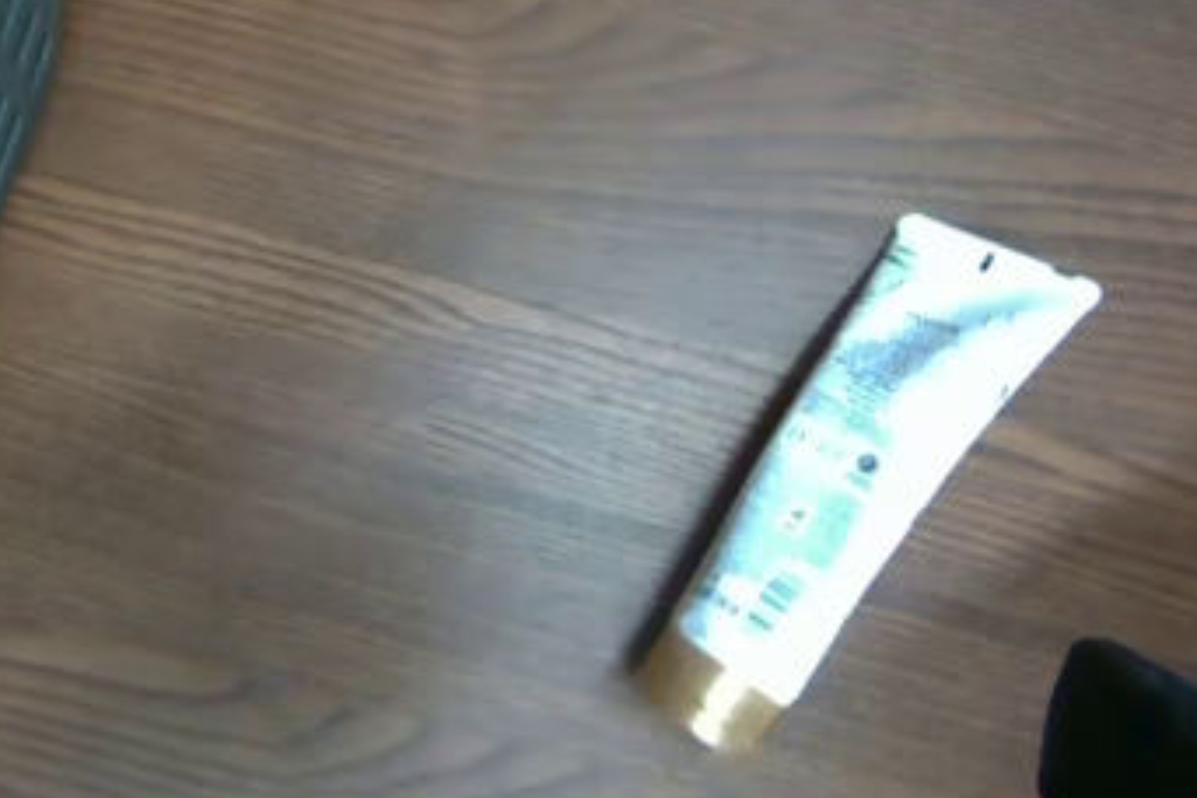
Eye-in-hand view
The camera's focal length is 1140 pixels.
How wide is the tube, so I know how far to open the claw? -> ~56 millimeters
Along its longest axis, how long is the tube? -> ~209 millimeters
